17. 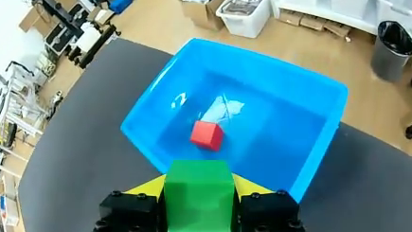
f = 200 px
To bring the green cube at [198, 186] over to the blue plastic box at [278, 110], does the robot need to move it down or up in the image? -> up
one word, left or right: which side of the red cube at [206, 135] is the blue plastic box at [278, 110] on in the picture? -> right
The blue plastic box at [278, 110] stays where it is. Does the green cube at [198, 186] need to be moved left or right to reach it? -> right
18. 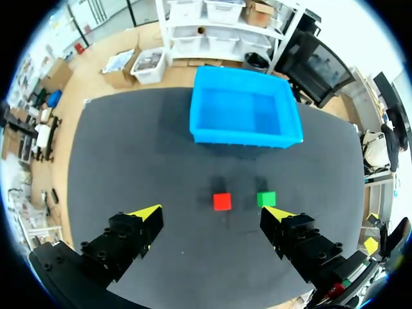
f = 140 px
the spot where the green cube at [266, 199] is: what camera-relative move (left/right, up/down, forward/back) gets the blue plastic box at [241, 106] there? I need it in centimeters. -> 3.7 to the right, 21.0 down, 6.9 back
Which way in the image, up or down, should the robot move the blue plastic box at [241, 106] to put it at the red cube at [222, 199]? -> down
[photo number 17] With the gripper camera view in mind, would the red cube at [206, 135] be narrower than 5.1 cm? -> Yep
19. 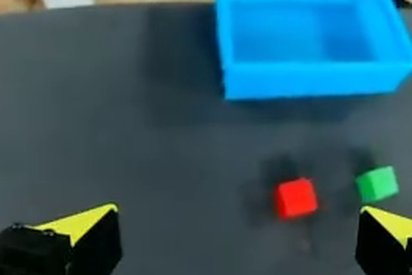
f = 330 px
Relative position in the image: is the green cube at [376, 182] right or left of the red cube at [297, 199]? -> right
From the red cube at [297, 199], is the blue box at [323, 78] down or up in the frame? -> up
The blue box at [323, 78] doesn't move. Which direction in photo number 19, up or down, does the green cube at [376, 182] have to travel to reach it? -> up
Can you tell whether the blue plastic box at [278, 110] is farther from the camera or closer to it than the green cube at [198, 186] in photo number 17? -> farther
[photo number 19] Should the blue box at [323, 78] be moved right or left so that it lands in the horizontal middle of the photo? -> left
